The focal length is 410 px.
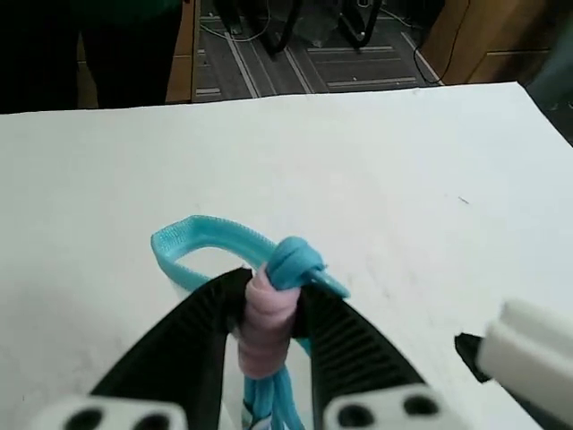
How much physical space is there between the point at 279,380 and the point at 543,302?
42.4 cm

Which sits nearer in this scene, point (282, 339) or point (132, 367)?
point (132, 367)

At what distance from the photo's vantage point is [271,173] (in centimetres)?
42.4

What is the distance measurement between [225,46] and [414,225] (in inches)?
55.22

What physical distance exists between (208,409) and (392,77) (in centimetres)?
188.7

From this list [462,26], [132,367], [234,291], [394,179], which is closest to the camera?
[132,367]

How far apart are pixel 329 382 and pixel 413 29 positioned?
7.399 ft

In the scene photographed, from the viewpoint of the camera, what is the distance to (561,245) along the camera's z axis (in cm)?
49.3

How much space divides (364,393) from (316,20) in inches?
77.57

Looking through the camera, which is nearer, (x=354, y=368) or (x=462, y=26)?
(x=354, y=368)

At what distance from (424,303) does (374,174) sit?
0.492 feet

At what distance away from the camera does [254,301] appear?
0.118 meters

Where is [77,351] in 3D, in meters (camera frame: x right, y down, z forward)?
(-0.148, 0.105, 0.303)

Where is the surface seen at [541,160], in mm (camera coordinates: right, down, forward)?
(361, -67, 559)

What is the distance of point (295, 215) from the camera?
1.341 feet

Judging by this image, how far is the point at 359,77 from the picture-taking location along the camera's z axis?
174.6 centimetres

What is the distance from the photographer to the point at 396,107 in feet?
1.726

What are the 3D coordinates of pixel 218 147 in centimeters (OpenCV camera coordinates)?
(-6.1, -6.4, 42.1)

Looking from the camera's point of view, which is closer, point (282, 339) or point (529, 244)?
point (282, 339)

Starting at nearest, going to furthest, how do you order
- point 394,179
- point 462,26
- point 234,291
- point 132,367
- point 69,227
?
point 132,367 → point 234,291 → point 69,227 → point 394,179 → point 462,26

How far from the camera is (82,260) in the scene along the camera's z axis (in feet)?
1.096

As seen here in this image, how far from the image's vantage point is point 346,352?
93 mm

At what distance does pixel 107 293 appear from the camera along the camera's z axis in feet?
1.075
